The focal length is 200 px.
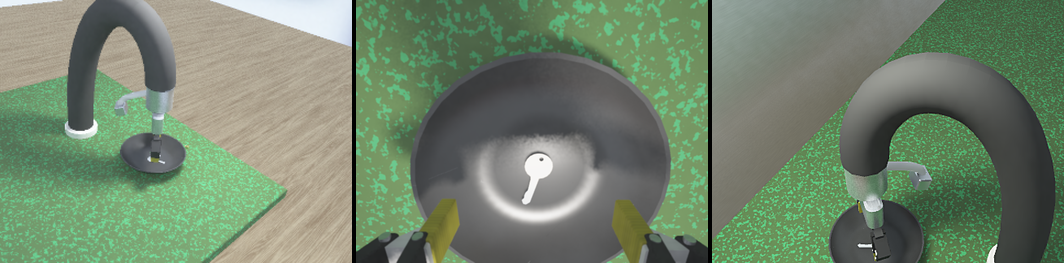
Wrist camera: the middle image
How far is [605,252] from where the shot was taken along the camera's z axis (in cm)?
15.6

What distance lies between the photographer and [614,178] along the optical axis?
15.7cm

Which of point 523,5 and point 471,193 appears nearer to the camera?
point 523,5

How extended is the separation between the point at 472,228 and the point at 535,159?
7.7 cm

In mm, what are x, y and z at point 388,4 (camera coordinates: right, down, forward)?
(-92, -81, 126)

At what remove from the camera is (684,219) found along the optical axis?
0.185 metres

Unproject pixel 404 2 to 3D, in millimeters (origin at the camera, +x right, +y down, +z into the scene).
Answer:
(-82, -82, 126)

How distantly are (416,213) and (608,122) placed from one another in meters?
0.181

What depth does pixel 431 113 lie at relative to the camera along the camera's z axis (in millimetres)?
114

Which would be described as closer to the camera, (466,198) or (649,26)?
(649,26)

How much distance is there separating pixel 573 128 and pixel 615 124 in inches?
1.18

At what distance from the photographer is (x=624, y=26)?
5.22 inches

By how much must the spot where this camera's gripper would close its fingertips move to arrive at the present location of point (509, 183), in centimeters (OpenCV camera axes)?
(-2.1, -0.6, 4.5)

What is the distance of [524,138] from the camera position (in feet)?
0.499

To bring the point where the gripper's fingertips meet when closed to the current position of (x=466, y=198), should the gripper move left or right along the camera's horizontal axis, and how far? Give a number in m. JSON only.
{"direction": "left", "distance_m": 0.055}

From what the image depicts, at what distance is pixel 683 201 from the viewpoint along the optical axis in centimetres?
17.9

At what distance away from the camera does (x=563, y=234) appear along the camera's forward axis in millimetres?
171

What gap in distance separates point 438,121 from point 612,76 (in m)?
0.106

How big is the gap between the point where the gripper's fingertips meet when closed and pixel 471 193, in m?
0.065

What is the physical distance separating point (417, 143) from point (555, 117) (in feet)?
0.307

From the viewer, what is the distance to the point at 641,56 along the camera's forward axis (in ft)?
0.455

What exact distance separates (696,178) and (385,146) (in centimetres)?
26.1

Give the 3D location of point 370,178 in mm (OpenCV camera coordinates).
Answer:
(-135, 39, 165)
